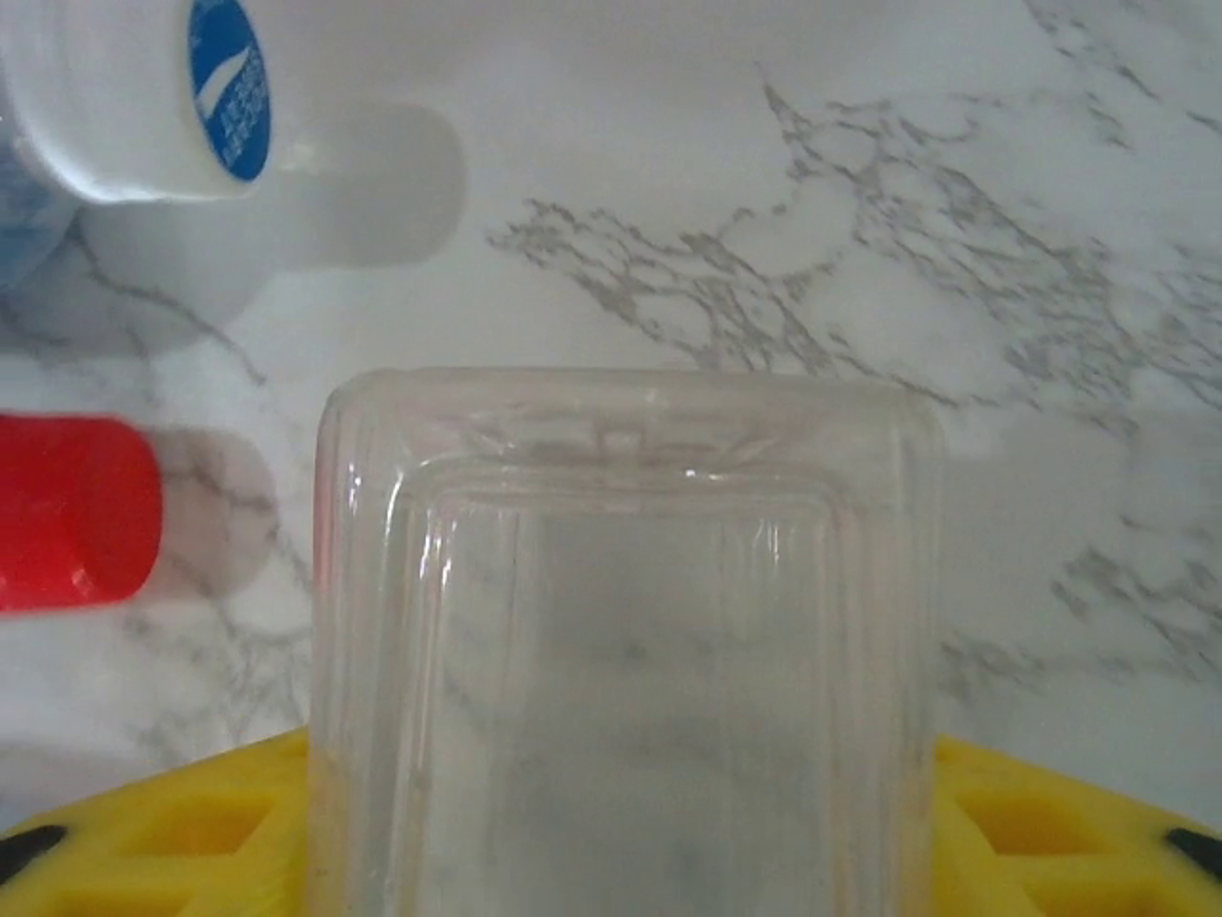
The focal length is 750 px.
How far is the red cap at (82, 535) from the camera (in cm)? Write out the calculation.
True size ≈ 2.8 cm
Endpoints: (82, 417), (82, 606)
Apparent size = 606 − 417 = 189 px
Depth = focal length × true size ÷ apparent size = 750 × 2.8 ÷ 189 = 11.1 cm
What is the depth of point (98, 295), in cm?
13.3
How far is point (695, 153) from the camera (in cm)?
13.7
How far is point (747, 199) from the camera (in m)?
0.136
